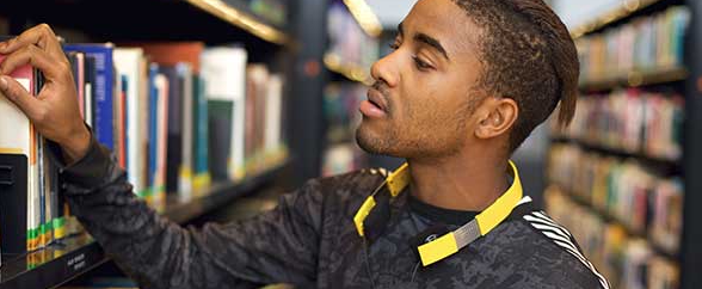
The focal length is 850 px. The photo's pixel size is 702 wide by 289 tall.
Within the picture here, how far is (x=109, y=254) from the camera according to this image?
1337 millimetres

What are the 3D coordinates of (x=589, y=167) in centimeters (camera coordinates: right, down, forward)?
(161, 16, 578)

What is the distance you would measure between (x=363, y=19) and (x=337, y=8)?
4.47ft

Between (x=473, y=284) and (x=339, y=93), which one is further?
(x=339, y=93)

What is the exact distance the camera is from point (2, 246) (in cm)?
107

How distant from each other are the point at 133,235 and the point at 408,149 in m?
0.46

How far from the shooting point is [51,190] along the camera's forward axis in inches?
45.8

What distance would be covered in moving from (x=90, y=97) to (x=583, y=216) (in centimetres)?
502

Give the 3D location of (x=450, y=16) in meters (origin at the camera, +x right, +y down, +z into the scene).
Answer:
(0.16, -0.20, 1.35)

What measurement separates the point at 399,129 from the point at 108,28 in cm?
104

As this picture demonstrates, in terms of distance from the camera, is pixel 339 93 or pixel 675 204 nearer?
pixel 675 204

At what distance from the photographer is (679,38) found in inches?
158

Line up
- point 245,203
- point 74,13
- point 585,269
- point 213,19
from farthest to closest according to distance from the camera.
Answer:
point 245,203
point 213,19
point 74,13
point 585,269

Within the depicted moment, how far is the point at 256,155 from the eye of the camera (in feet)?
8.31

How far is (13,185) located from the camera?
1068 mm

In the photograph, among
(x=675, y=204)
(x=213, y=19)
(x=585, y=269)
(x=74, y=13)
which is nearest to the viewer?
(x=585, y=269)

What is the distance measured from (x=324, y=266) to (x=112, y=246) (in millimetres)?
370

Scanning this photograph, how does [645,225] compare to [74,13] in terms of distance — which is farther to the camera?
[645,225]

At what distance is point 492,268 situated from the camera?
4.26ft

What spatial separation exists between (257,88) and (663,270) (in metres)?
2.48

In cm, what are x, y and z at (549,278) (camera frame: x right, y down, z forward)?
(29, 20, 125)

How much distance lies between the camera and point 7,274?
0.97m

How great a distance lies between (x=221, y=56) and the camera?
217 cm
